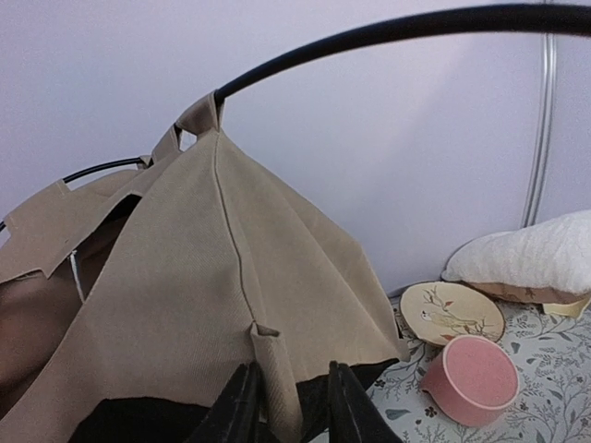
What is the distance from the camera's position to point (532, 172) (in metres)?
0.614

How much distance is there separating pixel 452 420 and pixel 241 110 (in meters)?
0.487

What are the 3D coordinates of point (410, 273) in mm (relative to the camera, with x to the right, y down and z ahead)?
(231, 111, 583)

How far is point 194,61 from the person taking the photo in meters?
0.361

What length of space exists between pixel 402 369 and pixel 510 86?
0.592 meters

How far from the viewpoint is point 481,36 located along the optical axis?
1.515 ft

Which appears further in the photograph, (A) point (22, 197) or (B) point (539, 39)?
(B) point (539, 39)

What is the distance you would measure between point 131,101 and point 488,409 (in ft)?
1.886

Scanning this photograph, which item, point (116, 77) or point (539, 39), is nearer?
point (116, 77)

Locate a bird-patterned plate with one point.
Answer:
(452, 313)

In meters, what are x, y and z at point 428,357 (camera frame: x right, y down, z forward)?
(0.205, 0.211, 0.412)

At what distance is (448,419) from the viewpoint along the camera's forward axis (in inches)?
11.95

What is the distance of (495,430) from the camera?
0.271m

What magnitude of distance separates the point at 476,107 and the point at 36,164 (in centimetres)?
73.9

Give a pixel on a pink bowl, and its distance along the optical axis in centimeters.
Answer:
[476, 378], 30.7 centimeters

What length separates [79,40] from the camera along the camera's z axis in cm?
30.3

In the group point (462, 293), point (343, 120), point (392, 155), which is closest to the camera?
point (343, 120)

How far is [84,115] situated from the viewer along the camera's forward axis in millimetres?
339

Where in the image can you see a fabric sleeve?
(275, 370)

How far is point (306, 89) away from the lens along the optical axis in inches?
16.31

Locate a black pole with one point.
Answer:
[369,31]
